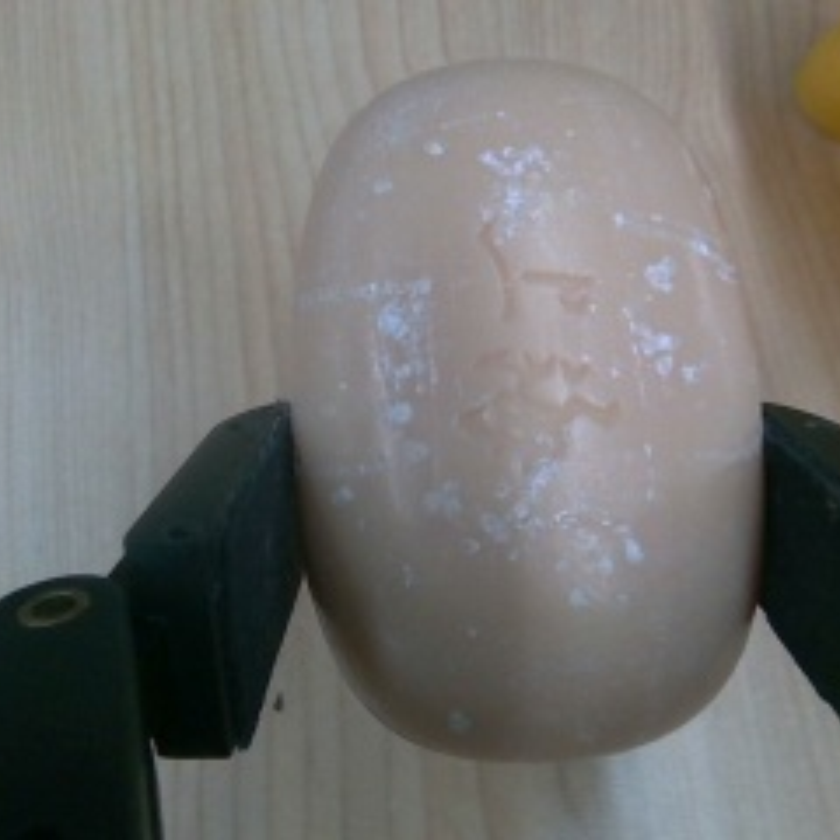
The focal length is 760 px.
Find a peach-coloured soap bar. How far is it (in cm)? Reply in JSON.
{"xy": [526, 397], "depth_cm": 7.5}
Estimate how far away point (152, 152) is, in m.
0.171
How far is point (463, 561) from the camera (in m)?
0.075
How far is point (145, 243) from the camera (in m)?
0.165
